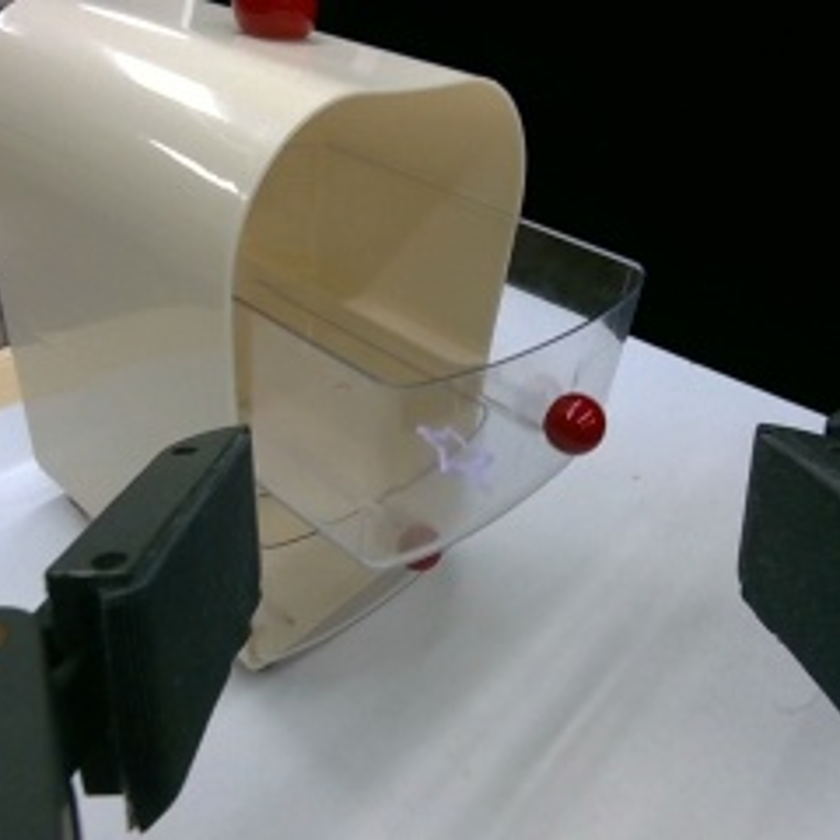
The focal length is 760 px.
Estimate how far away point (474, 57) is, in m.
1.045
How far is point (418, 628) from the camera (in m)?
0.326
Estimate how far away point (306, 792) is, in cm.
26.0
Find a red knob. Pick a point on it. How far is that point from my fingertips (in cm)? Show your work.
Where the fingertips would meet: pixel (505, 471), depth ≈ 11.4 cm
Red knob: pixel (575, 421), depth ≈ 20.8 cm
Ahead = object depth − fingertip depth = 20.8 − 11.4 = 9.4 cm
Right of the fingertips ≈ 2.7 cm
Down from the fingertips ≈ -0.7 cm
Total distance = √(ahead² + right² + down²) = √(9.4² + 2.7² + (-0.7)²) = 9.8 cm
